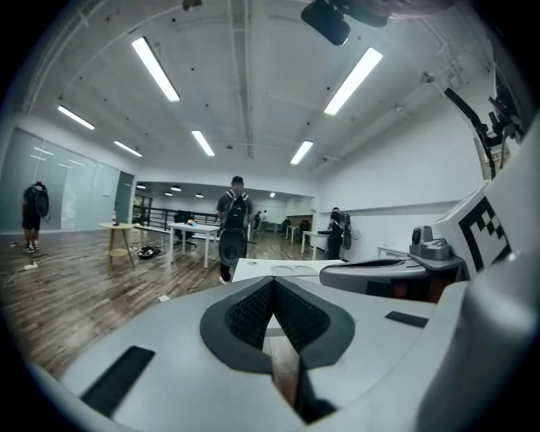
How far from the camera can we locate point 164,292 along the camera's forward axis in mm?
1162

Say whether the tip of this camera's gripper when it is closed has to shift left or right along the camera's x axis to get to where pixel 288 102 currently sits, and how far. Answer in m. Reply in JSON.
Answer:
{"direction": "right", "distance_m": 0.316}

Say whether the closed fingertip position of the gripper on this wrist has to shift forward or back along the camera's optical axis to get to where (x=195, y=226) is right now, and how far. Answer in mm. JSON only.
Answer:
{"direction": "forward", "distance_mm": 2213}

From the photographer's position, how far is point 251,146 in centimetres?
398.2

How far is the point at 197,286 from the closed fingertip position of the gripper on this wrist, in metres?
2.013

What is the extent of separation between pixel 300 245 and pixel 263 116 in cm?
458.6

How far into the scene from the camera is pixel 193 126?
3.085 metres

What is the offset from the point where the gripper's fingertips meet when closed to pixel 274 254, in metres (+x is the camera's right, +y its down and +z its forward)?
(0.045, 1.096, 3.490)

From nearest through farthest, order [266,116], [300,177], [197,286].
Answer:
[197,286] → [266,116] → [300,177]

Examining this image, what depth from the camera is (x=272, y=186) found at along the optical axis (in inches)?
191.41

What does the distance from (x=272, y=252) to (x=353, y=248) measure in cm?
228.0

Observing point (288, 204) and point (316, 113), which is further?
point (288, 204)

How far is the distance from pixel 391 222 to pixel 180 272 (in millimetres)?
3979

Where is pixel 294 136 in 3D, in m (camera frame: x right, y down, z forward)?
(0.608, -2.258, 3.299)

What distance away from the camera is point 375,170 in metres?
2.352

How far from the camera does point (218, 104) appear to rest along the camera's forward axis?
7.649ft

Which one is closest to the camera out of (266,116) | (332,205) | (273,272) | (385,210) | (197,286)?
(273,272)

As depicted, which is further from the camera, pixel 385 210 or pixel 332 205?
pixel 332 205

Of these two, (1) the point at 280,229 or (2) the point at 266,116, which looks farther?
(1) the point at 280,229

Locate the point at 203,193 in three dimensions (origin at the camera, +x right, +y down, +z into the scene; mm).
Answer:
(-2882, -886, 4914)

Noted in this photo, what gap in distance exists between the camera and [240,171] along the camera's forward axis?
464.8 centimetres

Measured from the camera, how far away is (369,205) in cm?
249.6

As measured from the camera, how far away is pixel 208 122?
9.749 feet

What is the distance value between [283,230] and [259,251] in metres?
2.563

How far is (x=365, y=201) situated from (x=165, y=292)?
13.298 feet

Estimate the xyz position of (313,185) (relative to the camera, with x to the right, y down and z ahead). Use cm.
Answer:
(166.7, -121.8, 503.4)

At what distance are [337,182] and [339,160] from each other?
718 millimetres
